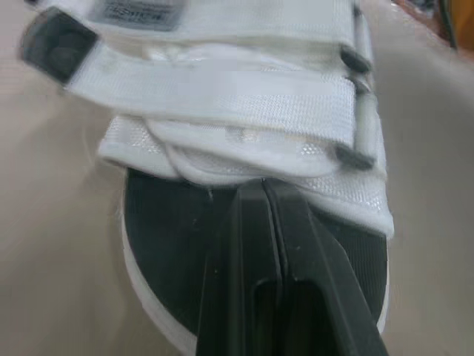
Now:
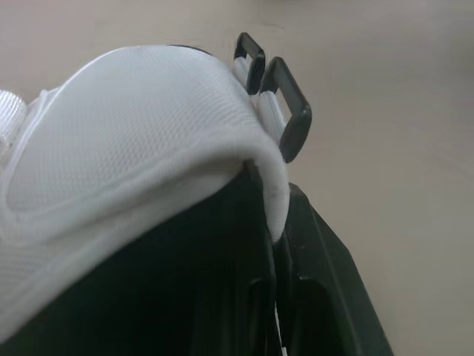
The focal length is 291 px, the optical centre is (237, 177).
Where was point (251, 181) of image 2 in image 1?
moved
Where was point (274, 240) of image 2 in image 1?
moved
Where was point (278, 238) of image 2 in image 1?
moved
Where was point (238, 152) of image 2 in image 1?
moved
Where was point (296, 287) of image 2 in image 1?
on the gripper
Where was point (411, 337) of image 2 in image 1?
out of view
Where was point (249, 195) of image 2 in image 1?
moved
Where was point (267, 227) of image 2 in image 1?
moved
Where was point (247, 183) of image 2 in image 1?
moved
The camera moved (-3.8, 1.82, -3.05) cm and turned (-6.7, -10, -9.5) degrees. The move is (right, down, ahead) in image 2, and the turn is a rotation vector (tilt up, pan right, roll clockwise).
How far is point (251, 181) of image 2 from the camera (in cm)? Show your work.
In image 1: it moved, so can't triangulate
Estimated depth ≈ 6.9 cm
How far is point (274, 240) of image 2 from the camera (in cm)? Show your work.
In image 1: it moved, so can't triangulate
Estimated depth ≈ 6.5 cm
